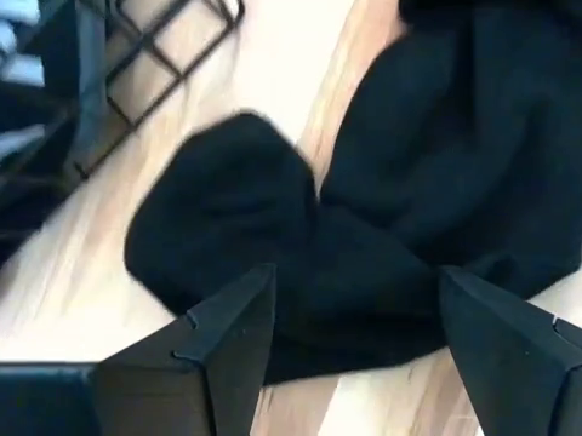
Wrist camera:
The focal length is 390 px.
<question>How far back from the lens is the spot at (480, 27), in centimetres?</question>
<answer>The scene depth at the spot at (480, 27) is 12.3 cm.</answer>
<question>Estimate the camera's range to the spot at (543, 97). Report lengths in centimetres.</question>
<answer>The spot at (543, 97) is at a depth of 11.7 cm.</answer>
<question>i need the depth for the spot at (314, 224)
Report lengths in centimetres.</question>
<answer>By my estimate, the spot at (314, 224) is 13.4 cm from the camera.</answer>
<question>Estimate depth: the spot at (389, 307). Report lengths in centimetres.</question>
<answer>The estimated depth of the spot at (389, 307) from the camera is 12.0 cm.</answer>
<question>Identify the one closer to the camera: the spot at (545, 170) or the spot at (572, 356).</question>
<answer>In this photo, of the spot at (545, 170) and the spot at (572, 356), the one closer to the camera is the spot at (572, 356).</answer>
